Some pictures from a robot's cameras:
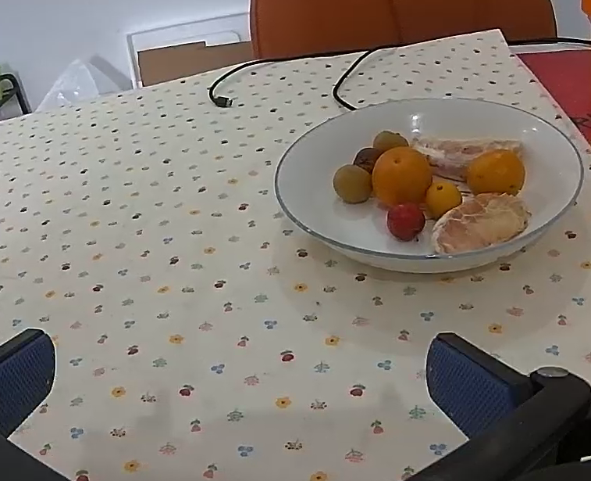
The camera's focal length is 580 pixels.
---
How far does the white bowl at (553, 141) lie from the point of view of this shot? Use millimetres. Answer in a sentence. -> The picture puts the white bowl at (553, 141) at a depth of 382 mm.
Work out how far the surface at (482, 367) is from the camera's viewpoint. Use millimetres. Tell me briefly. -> The depth of the surface at (482, 367) is 108 mm.
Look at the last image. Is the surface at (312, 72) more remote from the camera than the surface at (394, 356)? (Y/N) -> Y
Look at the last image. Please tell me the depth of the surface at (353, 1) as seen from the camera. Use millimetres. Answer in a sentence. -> The camera's distance to the surface at (353, 1) comes out to 784 mm.
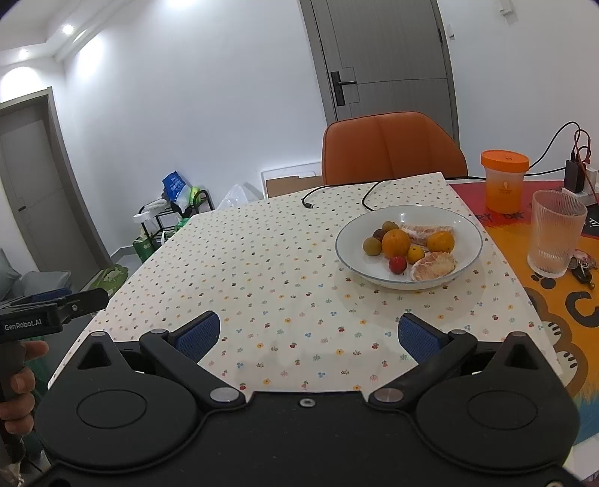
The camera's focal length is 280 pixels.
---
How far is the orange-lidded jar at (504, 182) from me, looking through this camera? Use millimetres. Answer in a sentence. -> In camera coordinates, the orange-lidded jar at (504, 182) has a depth of 410 mm.
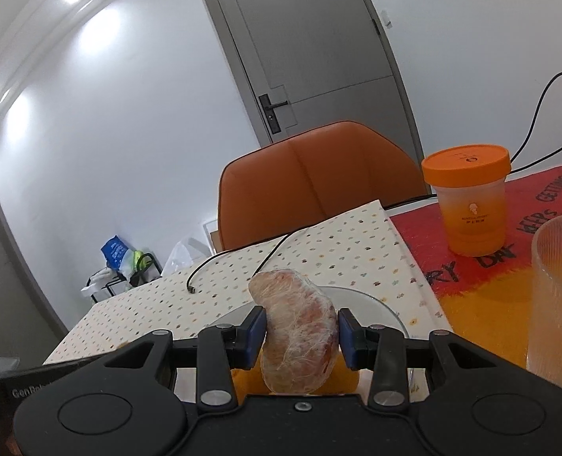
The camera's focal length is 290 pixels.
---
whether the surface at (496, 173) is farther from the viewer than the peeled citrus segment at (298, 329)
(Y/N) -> Y
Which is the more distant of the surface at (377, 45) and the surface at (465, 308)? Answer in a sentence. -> When the surface at (377, 45) and the surface at (465, 308) are compared by camera distance, the farther is the surface at (377, 45).
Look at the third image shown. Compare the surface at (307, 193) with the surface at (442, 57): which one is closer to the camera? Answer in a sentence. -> Between the surface at (307, 193) and the surface at (442, 57), the one that comes first in depth is the surface at (307, 193).
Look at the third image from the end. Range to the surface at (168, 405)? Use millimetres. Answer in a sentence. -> Relative to the camera, the surface at (168, 405) sits at a depth of 292 mm.
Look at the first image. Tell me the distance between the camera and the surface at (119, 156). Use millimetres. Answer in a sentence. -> The distance between the lens and the surface at (119, 156) is 551 mm.
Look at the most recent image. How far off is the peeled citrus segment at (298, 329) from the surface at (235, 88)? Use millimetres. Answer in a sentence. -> The distance of the surface at (235, 88) from the peeled citrus segment at (298, 329) is about 1669 mm.
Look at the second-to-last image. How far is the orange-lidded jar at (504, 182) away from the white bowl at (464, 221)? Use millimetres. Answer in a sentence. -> The distance from the orange-lidded jar at (504, 182) to the white bowl at (464, 221) is 152 mm.
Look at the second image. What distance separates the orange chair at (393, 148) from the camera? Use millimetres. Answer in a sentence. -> The camera sees the orange chair at (393, 148) at a depth of 809 mm.
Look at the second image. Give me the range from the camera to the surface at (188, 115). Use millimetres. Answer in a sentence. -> Seen from the camera, the surface at (188, 115) lies at a depth of 1768 mm.
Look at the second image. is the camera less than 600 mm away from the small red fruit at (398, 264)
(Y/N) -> Y
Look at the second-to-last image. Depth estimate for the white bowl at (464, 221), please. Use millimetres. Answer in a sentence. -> The estimated depth of the white bowl at (464, 221) from the camera is 373 mm.
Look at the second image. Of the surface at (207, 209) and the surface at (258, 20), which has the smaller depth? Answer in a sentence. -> Of the surface at (207, 209) and the surface at (258, 20), nearest the camera position is the surface at (258, 20).
